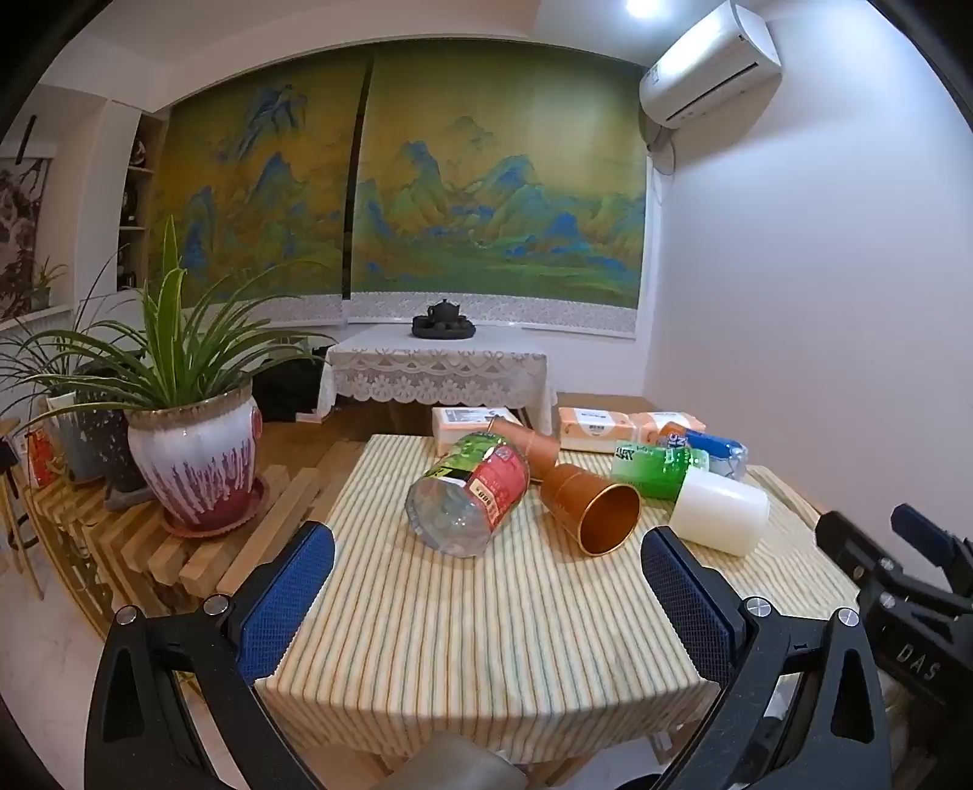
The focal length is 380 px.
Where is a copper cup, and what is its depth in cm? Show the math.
Location: (579, 508)
Edge pixels: (575, 541), (599, 476)
Span in the image = √((599 - 575)² + (541 - 476)²) = 69 px
True span ≈ 6.0 cm
Depth = focal length × true span / span in the image = 380 × 6.0 / 69 = 33.0 cm
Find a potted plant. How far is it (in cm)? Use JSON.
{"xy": [190, 409], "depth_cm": 25.5}
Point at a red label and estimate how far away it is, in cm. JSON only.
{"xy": [498, 481], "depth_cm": 31.0}
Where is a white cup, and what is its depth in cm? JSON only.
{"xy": [724, 514], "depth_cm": 29.1}
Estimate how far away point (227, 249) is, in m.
1.538
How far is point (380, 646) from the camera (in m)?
0.211
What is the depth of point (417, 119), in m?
1.405
